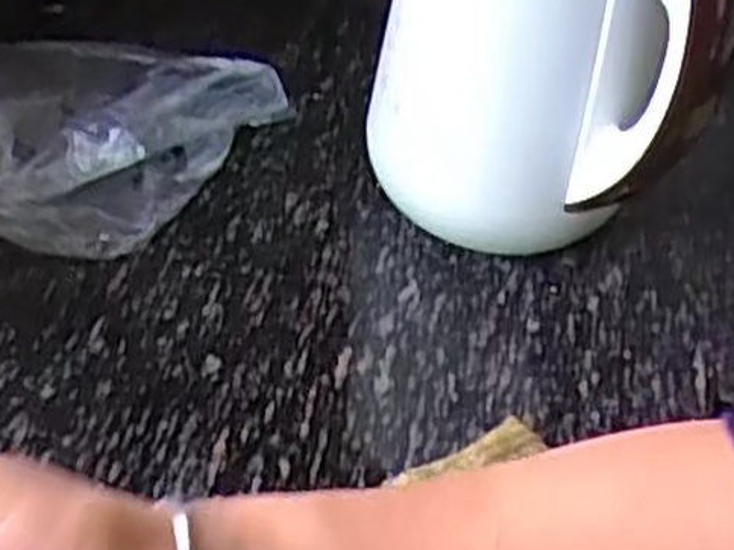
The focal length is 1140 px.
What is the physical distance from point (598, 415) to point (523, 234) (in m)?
0.227

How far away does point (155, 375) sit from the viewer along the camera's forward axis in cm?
64.1

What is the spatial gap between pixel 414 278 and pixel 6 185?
256 millimetres

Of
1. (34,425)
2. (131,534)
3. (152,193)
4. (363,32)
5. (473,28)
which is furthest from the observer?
(363,32)

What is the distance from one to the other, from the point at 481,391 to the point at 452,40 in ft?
0.679

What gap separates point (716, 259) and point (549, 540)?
477 mm

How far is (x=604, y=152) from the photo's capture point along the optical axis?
25.85 inches

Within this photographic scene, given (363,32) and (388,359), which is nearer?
(388,359)

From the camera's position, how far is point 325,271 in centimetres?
71.5

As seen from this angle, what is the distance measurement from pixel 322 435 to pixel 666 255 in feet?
0.865

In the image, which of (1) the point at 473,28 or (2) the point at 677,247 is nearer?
(1) the point at 473,28

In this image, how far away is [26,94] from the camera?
76.0 centimetres

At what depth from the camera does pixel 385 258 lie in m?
0.721

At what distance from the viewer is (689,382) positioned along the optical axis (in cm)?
67.9

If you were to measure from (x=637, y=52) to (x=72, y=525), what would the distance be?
46.2 cm

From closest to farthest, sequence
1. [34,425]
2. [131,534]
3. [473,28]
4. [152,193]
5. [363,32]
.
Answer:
[131,534] → [34,425] → [473,28] → [152,193] → [363,32]

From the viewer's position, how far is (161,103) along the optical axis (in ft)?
2.305

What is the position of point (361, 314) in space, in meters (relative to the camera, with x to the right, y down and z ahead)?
(-0.003, 0.024, 0.691)

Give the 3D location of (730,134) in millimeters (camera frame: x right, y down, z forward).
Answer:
(281, -109, 899)

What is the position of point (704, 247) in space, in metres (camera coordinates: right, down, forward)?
(0.219, -0.018, 0.755)

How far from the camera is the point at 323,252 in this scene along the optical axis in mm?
731

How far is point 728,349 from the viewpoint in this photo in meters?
0.696
